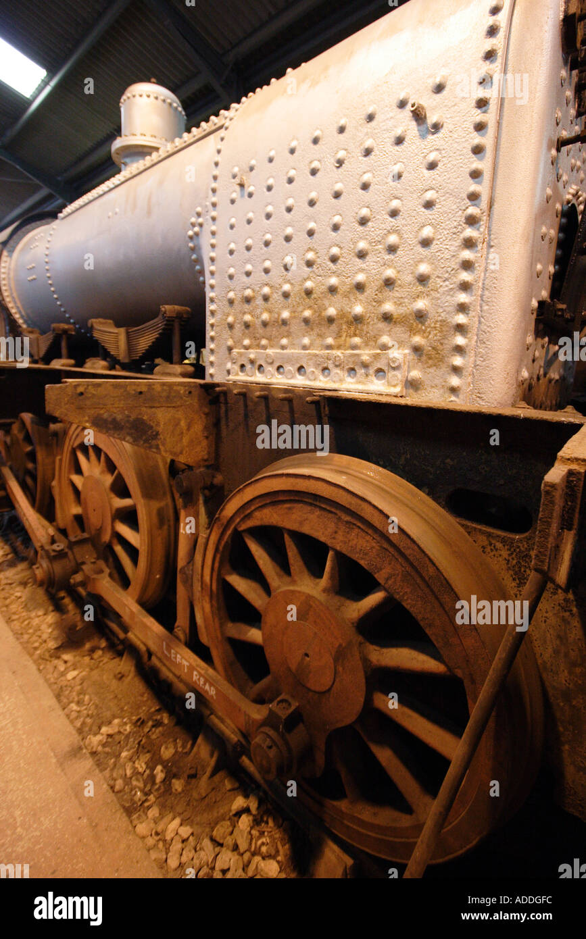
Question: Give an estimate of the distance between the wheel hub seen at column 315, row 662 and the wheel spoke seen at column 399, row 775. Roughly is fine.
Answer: 0.4 m.

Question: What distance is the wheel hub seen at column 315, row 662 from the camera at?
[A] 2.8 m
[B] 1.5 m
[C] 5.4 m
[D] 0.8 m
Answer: [B] 1.5 m

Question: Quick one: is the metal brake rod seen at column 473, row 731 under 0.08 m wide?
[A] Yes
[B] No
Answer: [A] Yes

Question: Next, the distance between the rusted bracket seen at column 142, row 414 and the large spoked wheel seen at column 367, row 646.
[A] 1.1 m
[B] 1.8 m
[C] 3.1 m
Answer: [A] 1.1 m

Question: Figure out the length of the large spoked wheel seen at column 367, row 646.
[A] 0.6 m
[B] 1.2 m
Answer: [B] 1.2 m

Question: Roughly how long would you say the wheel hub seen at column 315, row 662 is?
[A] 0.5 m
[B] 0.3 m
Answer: [A] 0.5 m

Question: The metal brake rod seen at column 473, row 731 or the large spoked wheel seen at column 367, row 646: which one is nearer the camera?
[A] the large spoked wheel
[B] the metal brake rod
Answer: [B] the metal brake rod

